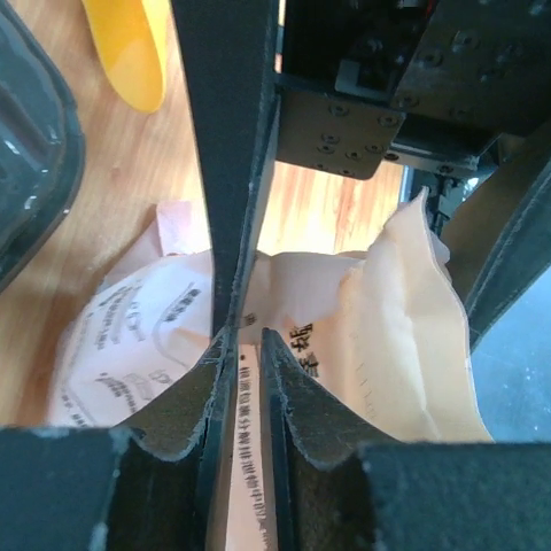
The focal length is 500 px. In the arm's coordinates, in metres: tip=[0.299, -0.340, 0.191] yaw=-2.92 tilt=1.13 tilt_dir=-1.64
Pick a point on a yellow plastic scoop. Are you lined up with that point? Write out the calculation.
Yellow plastic scoop: pixel (140, 54)
Going straight down, the gripper lands at: (189, 341)
Error right in the picture ≈ 0.005 m (measured in the arm's xy plane; from this camera angle, the point appears left of the landing spot)
Error up in the picture ≈ 0.170 m
Picture right, in the arm's axes = (cos(yaw), sin(yaw)) = (cos(-2.92), sin(-2.92)) = (-0.976, -0.220)
Picture up, in the arm's axes = (-sin(yaw), cos(yaw)) = (0.220, -0.976)
Move = error right × picture right + error up × picture up = 0.005 × (-0.976, -0.220) + 0.170 × (0.220, -0.976) = (0.033, -0.167) m
Goal = tip + move = (0.299, -0.340) + (0.033, -0.167) = (0.332, -0.507) m
Length of the move = √(0.033² + (-0.167)²) = 0.170 m
Lined up (within 0.02 m)? 0.170 ≥ 0.02, so no
